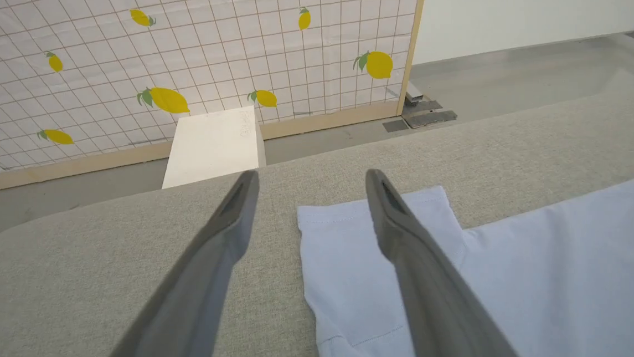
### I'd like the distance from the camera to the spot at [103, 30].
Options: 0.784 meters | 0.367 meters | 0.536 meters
0.536 meters

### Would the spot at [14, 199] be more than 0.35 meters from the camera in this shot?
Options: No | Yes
Yes

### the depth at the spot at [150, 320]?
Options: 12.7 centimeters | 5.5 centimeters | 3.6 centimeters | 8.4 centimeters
5.5 centimeters

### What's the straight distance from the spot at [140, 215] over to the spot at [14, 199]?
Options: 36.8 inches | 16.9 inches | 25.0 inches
36.8 inches

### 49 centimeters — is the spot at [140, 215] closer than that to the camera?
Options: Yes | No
Yes

